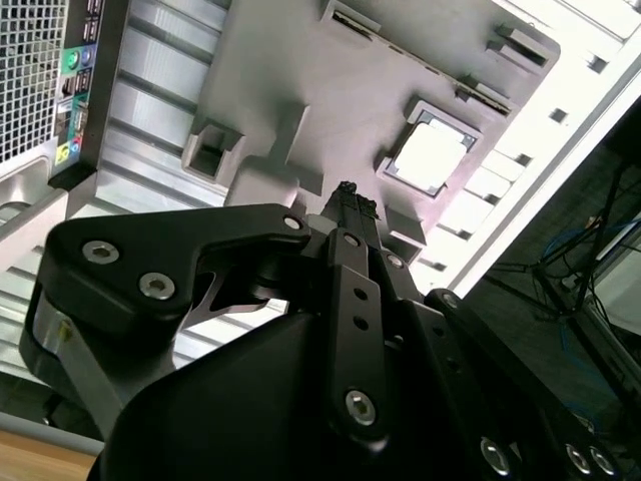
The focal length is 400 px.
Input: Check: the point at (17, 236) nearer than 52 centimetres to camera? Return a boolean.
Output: True
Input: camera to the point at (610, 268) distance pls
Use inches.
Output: Its depth is about 47.2 inches.
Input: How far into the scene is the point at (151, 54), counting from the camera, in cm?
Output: It's 28.9 centimetres away.
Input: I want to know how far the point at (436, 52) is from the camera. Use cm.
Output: Roughly 27.5 centimetres from the viewpoint.
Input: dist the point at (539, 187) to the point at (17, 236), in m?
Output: My estimate is 0.387 metres.
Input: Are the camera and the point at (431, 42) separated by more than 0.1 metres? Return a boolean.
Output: True
